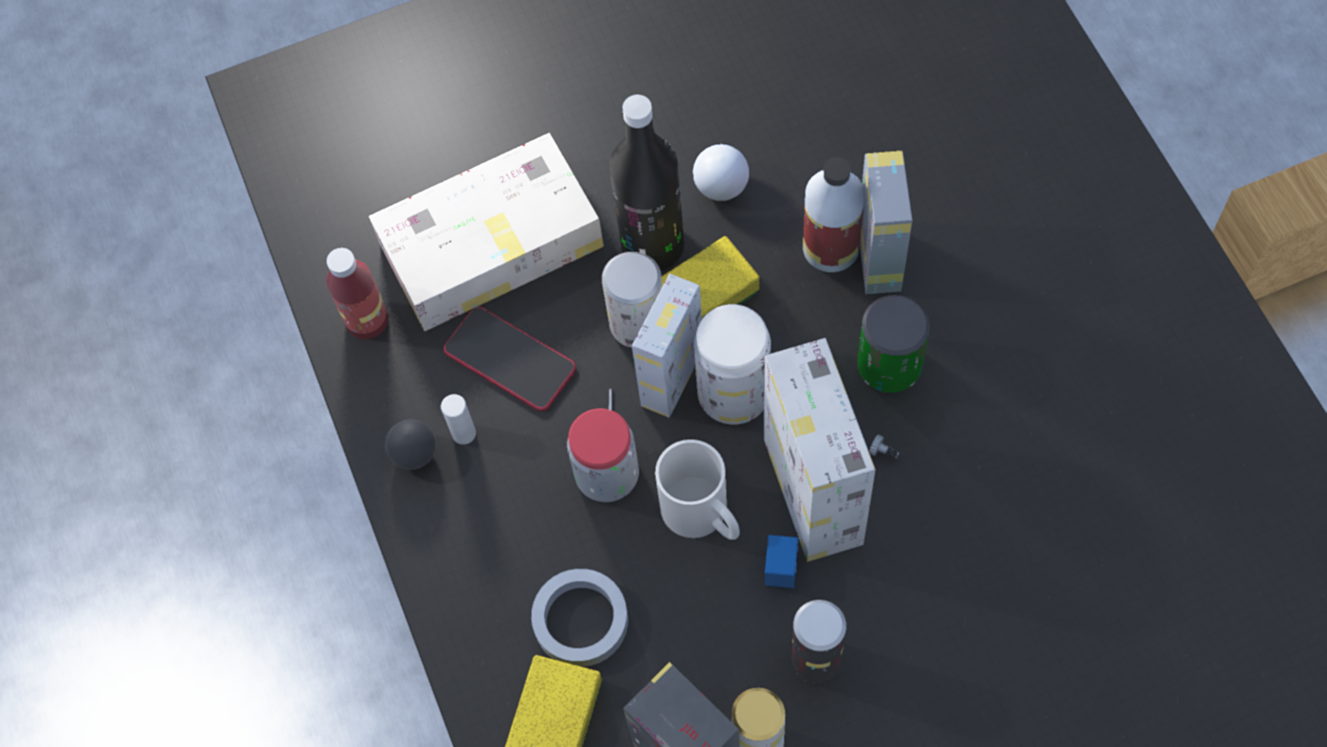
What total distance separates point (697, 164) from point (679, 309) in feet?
0.90

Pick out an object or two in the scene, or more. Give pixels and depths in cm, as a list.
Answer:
- mug (694, 482): 203.1 cm
- box (487, 231): 210.4 cm

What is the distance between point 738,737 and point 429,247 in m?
0.69

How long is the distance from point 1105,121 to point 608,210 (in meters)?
0.62

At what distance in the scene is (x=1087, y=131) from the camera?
220.0 cm

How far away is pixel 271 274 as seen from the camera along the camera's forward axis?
121.90 inches

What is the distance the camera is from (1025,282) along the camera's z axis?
2.12 m

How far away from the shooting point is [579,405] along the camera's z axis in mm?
2081

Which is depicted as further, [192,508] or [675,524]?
[192,508]

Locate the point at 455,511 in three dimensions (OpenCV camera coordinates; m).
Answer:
(-0.235, 0.156, 2.035)

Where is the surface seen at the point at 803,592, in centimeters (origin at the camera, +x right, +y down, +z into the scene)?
(15.3, 24.0, 197.6)

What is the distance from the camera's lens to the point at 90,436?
298.6 cm

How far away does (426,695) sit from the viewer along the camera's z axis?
277.6 centimetres

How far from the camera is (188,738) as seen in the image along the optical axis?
2.77m

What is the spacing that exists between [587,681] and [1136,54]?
1.81m

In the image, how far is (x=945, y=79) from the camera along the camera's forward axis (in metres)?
2.24

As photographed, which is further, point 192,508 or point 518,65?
point 192,508
